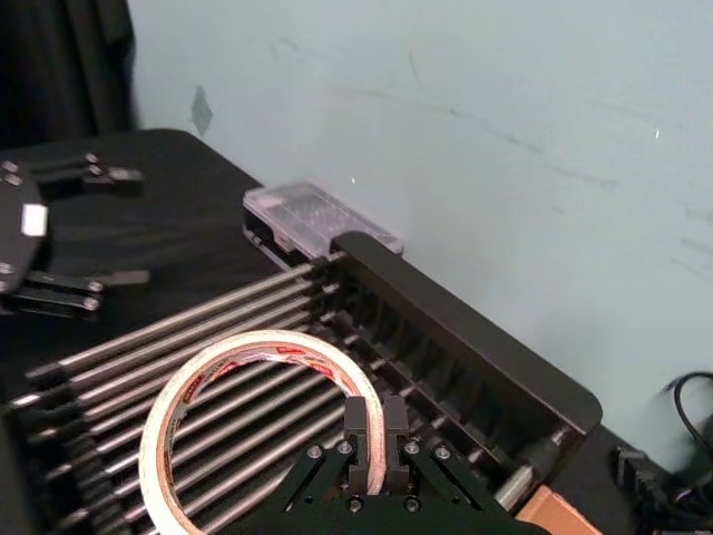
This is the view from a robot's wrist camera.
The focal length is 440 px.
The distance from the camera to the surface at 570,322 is 32.6 cm.
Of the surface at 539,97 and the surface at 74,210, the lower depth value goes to the surface at 539,97.
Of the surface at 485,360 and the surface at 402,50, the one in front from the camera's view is the surface at 485,360.
